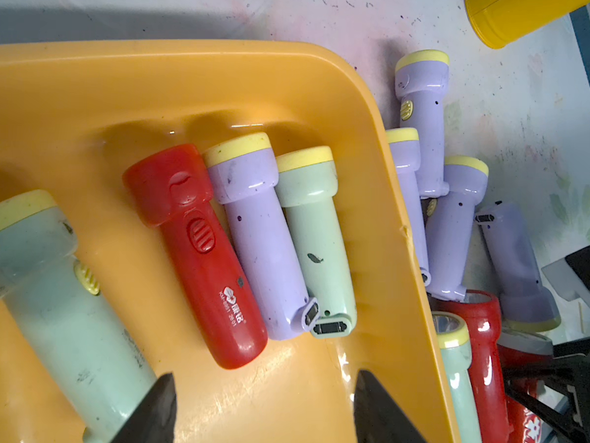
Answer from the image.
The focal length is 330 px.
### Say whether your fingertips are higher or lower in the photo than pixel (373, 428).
higher

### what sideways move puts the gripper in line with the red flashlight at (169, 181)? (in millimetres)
51 mm left

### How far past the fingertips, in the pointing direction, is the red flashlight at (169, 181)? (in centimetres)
9.6 cm

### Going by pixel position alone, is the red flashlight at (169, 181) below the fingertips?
no

